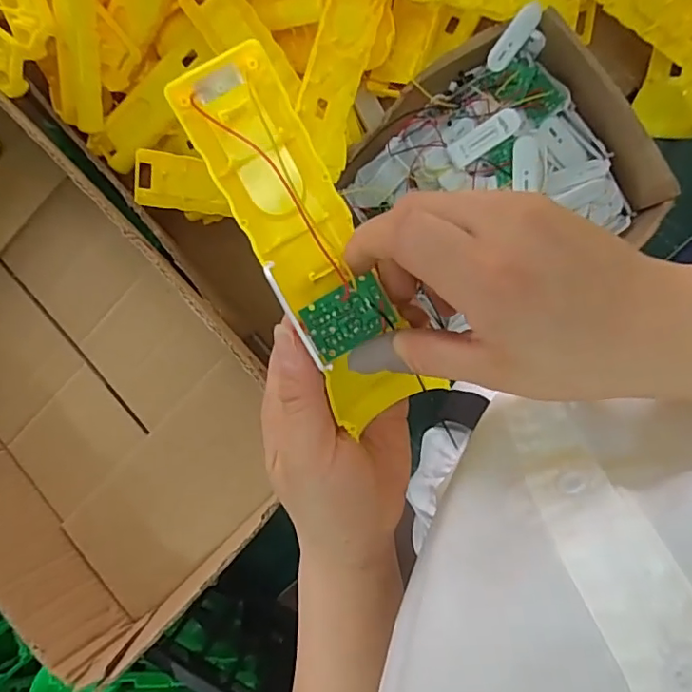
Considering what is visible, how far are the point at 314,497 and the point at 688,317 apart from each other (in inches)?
6.06

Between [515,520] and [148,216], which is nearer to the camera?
[515,520]

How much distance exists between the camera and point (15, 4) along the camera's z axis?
45.1cm

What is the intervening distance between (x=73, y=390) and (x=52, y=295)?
0.084 m

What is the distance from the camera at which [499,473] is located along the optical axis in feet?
0.770

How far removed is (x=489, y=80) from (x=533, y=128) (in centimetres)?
5.2

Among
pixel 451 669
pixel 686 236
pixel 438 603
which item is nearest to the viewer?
pixel 451 669

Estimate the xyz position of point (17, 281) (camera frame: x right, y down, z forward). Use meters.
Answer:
(-0.279, -0.055, 0.468)

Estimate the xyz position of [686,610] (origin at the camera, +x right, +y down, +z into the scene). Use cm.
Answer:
(9.3, 7.2, 15.0)

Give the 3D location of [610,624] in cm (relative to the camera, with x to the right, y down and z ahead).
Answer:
(7.7, 8.1, 16.0)

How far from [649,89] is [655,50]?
0.028m

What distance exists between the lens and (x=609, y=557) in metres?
0.171

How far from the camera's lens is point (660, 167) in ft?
1.303

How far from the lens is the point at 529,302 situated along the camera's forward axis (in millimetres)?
178

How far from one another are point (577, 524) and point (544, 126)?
0.354 m

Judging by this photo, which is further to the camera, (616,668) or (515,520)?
(515,520)

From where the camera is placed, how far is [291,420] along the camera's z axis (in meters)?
0.232

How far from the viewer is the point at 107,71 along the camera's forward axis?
46.2cm

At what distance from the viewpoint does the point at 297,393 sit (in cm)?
22.9

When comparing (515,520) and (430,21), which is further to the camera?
(430,21)

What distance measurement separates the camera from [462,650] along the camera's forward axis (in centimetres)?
18.6

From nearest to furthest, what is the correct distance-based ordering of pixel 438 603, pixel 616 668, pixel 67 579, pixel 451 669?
pixel 616 668
pixel 451 669
pixel 438 603
pixel 67 579

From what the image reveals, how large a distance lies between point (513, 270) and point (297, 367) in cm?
9.7
